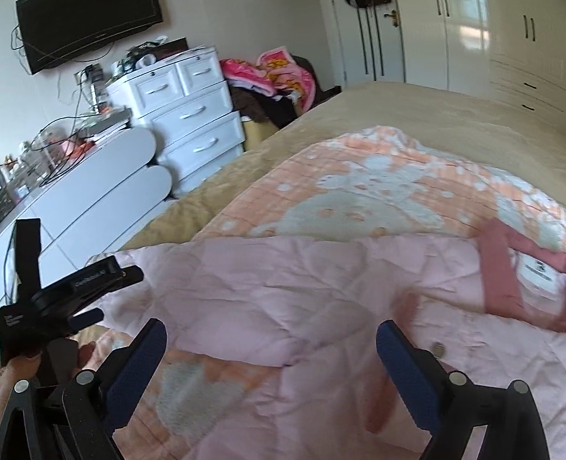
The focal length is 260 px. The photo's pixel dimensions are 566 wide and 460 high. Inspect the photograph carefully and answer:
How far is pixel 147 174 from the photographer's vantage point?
1.042m

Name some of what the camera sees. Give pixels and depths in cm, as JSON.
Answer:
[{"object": "orange blanket", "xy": [358, 183], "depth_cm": 47.7}, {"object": "pink quilted jacket", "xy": [316, 311], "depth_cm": 25.8}]

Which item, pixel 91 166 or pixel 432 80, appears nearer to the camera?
pixel 91 166

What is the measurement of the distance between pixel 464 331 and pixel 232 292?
0.253 m

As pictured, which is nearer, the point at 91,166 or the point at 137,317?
the point at 137,317

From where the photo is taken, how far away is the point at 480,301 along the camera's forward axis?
23.7 cm

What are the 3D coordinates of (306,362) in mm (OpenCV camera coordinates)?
(23, 125, 226)

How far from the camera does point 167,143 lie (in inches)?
44.82

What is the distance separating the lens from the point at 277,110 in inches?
58.83

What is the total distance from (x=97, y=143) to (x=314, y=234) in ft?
3.588

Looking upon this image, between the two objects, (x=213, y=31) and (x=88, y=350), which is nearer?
(x=88, y=350)

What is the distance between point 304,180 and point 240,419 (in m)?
0.426

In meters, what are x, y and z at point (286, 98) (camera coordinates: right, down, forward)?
(0.029, -0.862, 1.569)

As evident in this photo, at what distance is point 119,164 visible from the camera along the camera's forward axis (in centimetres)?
91.2

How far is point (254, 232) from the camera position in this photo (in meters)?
0.416

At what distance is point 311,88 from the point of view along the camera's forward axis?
186.3 centimetres

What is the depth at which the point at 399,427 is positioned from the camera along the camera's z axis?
16.1cm

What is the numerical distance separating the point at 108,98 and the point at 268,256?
1305 mm
